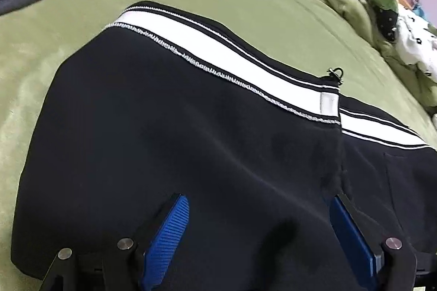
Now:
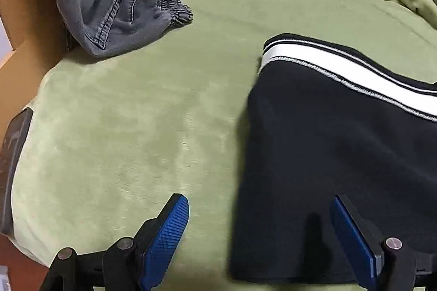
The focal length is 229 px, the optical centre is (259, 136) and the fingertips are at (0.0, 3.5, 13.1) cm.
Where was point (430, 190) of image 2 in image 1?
[275, 205]
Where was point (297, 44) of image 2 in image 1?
[149, 12]
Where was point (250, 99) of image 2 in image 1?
[61, 67]
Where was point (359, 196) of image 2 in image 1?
[157, 200]
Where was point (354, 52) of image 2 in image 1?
[217, 26]
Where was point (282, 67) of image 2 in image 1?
[115, 34]
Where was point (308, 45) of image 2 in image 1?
[160, 14]
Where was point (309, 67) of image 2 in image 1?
[146, 35]
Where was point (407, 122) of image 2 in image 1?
[269, 116]
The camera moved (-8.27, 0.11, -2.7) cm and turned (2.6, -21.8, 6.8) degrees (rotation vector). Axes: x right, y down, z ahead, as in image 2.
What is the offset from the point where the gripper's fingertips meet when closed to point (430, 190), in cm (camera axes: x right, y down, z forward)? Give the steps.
In image 1: (275, 205)
Lens distortion: too large to triangulate
Depth by eye ~ 15.8 cm
Right of the camera ~ 15.3 cm
Down from the camera ~ 4.8 cm
Offset = (right, down, depth) - fingertips = (15.3, 4.8, 15.8) - (0.0, 3.5, 13.1) = (15.3, 1.3, 2.7) cm
Is that point where the fingertips would close? no
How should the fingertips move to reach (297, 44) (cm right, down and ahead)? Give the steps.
In image 1: (149, 12)
Lens distortion: too large to triangulate
Depth by eye ~ 23.2 cm
Right of the camera ~ 4.1 cm
Down from the camera ~ -10.1 cm
Offset = (right, down, depth) - fingertips = (4.1, -10.1, 23.2) - (0.0, 3.5, 13.1) = (4.1, -13.6, 10.1) cm
Is that point where the fingertips would close? no
